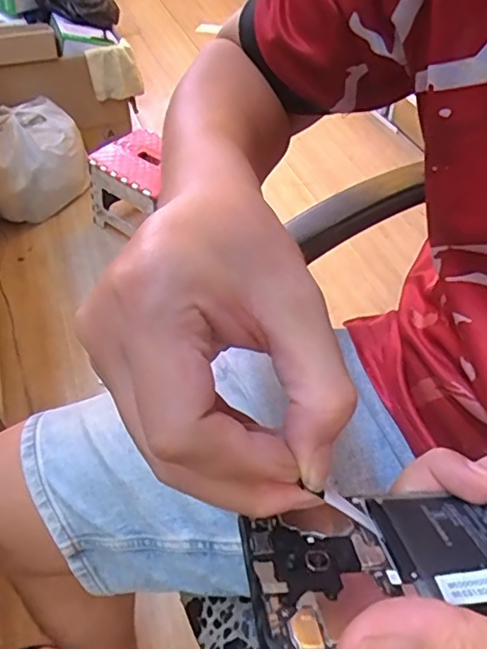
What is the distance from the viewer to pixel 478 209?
0.923ft

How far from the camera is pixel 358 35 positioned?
12.71 inches

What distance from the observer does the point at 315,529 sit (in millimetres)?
215

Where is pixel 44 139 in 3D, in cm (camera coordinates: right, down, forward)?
(-53.1, -49.5, 146.1)

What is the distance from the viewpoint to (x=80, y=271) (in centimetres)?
139.3

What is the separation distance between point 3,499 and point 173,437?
1.228 ft

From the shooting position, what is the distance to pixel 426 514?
0.733 feet

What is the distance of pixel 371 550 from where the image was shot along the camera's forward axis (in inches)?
8.11

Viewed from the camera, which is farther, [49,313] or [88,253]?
[88,253]

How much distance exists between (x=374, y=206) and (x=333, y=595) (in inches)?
15.82

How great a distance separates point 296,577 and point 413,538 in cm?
4.8

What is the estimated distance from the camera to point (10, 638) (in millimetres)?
886

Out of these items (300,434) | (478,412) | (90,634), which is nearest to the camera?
(300,434)

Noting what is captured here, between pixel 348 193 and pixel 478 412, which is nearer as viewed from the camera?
pixel 478 412

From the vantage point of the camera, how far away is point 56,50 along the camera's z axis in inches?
58.94

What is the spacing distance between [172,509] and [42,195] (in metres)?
1.278

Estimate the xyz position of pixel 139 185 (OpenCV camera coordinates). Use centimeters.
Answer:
(-24.8, -33.1, 132.2)

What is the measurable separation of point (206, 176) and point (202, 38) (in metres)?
2.649

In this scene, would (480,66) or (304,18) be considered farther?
(304,18)

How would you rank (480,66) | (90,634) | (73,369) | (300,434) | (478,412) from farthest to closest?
1. (73,369)
2. (90,634)
3. (478,412)
4. (480,66)
5. (300,434)

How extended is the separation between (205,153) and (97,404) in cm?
29.9

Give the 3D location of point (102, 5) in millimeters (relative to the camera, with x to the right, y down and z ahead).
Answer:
(-419, -951, 1619)

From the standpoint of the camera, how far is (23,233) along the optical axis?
4.928 ft
